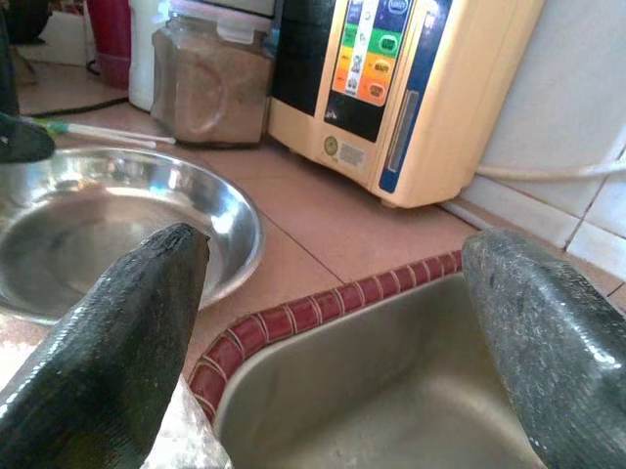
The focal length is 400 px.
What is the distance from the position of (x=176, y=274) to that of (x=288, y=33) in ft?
1.318

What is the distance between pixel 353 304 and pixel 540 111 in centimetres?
29.9

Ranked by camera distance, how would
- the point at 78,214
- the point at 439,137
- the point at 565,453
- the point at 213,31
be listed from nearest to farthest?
the point at 565,453
the point at 78,214
the point at 439,137
the point at 213,31

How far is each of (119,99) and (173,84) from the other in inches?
6.81

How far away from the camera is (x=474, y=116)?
1.136 feet

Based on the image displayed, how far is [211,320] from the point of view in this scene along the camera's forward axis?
0.208 m

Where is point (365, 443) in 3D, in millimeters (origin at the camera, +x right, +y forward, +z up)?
(44, 316, -176)

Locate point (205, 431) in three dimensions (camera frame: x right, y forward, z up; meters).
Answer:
(-0.032, 0.115, -0.061)

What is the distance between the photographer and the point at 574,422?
61mm

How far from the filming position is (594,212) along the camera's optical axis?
0.368 m

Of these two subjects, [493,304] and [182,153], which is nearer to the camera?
[493,304]

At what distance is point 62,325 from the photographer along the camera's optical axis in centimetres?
6.0

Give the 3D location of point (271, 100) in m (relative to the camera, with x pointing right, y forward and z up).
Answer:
(-0.047, 0.452, 0.150)

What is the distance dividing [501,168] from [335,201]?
195 millimetres

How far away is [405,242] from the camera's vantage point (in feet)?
1.099

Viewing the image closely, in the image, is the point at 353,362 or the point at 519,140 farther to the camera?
the point at 519,140

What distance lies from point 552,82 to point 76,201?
1.422ft

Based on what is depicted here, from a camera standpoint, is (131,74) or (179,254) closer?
(179,254)

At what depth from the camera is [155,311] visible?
6.9cm

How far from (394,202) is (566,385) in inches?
11.49

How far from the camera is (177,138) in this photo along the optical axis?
426 mm

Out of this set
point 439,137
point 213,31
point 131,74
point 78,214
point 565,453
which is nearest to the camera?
point 565,453

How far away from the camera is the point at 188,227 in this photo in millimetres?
92
